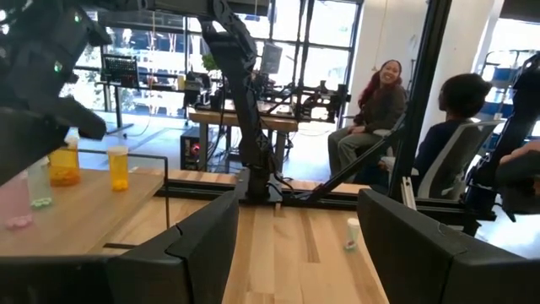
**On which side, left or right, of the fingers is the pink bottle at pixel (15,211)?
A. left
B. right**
A

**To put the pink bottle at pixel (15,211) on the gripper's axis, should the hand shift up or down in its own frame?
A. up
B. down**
B

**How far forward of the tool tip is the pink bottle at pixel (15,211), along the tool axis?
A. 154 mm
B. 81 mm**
A

